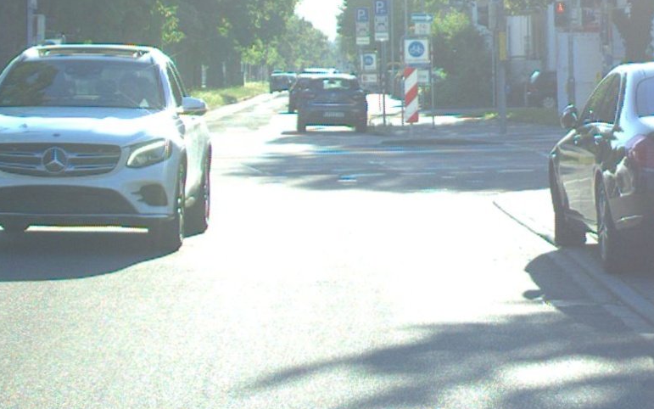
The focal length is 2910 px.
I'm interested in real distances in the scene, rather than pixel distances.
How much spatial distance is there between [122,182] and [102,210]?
0.37 metres

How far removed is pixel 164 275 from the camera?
69.0 ft

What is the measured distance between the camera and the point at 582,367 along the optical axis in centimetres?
1473

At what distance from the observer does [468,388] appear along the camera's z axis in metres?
13.8

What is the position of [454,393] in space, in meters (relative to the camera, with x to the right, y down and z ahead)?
(0.59, 0.87, 13.50)

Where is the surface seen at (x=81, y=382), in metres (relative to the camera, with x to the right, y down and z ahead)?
(-1.18, 0.85, 14.12)

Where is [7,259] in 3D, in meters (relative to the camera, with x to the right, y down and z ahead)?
(-2.46, 0.42, 22.55)

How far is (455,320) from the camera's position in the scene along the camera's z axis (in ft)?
58.0

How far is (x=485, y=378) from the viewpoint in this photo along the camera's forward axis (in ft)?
46.6

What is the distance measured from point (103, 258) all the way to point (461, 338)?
6.92 m

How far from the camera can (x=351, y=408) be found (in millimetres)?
12947

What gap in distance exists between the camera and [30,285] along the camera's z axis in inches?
792

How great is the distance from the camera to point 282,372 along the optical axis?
14.5 meters

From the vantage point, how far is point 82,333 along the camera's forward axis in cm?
1661
